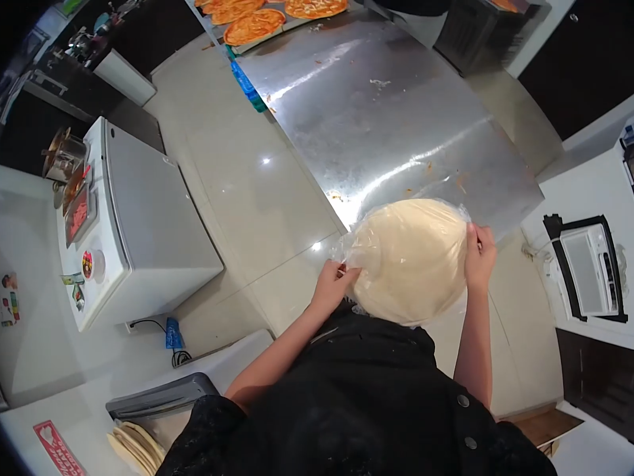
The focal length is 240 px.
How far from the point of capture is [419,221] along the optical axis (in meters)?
0.39

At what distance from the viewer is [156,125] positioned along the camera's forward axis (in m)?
1.50

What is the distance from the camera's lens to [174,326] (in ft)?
4.60

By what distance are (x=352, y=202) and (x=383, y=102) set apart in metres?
0.32

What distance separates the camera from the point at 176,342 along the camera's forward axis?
4.464 feet

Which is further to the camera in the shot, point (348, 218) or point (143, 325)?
point (143, 325)

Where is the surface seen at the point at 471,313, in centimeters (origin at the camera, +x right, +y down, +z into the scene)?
(25.8, 12.5, 33.5)

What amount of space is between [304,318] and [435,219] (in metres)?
0.28

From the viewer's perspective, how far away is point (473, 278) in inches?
13.43

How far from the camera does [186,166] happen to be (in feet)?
5.05

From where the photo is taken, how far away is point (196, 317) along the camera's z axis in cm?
140.4

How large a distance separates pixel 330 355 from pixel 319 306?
0.273ft

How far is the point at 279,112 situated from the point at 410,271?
0.55 metres

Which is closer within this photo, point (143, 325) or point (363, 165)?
point (363, 165)

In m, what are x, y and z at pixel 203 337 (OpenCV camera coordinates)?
(-0.764, 0.641, 1.385)

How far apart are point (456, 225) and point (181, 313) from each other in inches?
65.13

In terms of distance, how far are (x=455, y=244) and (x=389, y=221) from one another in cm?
13.4

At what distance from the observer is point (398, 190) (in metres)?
0.56

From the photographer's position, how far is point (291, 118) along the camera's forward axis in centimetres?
62.4

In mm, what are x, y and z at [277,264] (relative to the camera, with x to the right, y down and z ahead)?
(-233, 154, 1405)
